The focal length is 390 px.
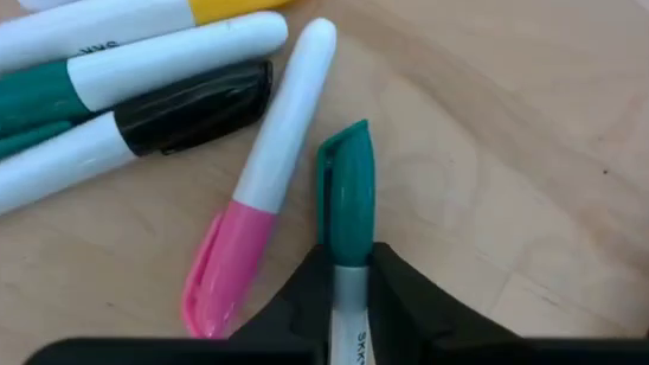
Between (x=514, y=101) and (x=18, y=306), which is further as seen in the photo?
(x=514, y=101)

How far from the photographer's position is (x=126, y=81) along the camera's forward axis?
0.080 metres

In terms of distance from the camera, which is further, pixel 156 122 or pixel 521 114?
pixel 521 114

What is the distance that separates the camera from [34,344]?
0.269 ft

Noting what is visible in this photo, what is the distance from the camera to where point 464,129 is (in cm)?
10.3

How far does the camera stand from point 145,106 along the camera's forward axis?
0.081 metres

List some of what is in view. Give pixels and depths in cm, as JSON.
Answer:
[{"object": "green cap", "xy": [347, 204], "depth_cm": 9.0}, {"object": "white barrel", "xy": [348, 288], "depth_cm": 9.2}]

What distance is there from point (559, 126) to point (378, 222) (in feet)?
0.192

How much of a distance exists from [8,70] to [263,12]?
0.055 metres

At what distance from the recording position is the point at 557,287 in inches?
4.59

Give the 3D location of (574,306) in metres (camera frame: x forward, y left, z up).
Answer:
(0.119, -0.077, -0.038)

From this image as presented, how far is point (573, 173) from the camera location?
0.371 ft

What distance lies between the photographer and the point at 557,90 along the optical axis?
0.109 meters

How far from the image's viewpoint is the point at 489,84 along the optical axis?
103 millimetres

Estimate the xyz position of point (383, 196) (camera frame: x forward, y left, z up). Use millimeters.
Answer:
(99, -15, -4)

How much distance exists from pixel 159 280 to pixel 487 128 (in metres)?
0.092
